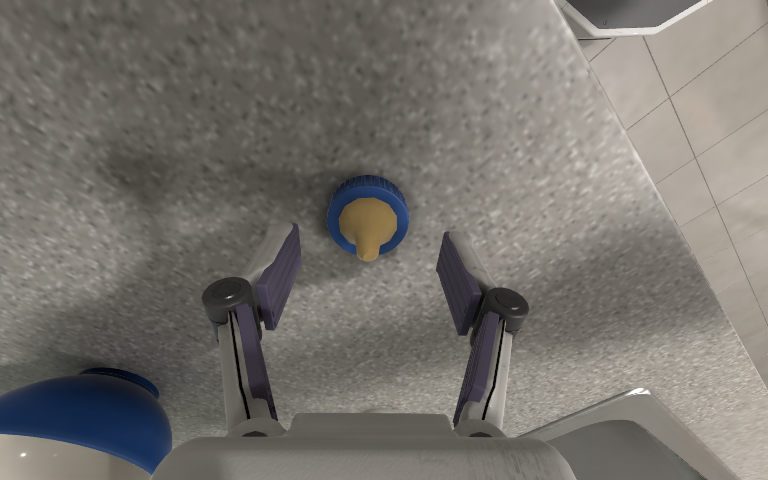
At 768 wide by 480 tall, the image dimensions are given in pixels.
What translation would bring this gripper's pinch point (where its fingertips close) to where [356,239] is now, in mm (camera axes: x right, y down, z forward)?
(-8, -9, 9)

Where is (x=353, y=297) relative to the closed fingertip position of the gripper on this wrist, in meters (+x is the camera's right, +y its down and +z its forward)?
(-0.017, 0.035, 0.080)

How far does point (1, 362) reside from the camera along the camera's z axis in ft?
0.79

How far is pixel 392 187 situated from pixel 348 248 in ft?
0.15

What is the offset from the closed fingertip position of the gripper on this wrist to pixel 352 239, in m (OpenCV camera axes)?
(-0.011, -0.009, 0.019)

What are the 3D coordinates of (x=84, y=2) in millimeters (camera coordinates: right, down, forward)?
(-125, -99, 118)

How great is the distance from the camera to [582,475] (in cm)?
65.5

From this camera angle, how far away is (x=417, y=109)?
0.476 ft

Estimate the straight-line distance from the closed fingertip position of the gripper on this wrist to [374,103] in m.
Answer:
0.08

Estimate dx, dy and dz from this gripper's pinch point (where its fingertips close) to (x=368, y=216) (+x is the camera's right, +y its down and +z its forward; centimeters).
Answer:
(-0.2, -2.1, 1.3)

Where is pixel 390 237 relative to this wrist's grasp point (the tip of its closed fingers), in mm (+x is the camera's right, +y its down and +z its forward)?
(10, -10, 30)

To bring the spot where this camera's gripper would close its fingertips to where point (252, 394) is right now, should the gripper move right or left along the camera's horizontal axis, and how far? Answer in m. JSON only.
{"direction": "left", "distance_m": 0.026}

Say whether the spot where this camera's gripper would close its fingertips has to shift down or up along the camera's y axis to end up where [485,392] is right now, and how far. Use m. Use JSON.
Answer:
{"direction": "down", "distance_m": 0.032}

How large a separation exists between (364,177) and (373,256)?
4.9 cm

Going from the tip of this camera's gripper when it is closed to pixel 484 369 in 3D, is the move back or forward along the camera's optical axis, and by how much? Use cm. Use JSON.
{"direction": "back", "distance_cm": 5.8}

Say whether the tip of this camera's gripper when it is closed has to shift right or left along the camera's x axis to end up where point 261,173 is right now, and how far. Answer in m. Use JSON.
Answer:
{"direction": "left", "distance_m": 0.063}

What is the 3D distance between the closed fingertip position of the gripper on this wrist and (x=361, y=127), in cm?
6.9

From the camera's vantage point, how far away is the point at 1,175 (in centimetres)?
15.6

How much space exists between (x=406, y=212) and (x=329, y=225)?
4.4cm

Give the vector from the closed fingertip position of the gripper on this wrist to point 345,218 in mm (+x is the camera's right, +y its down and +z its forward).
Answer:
(-15, -21, 19)
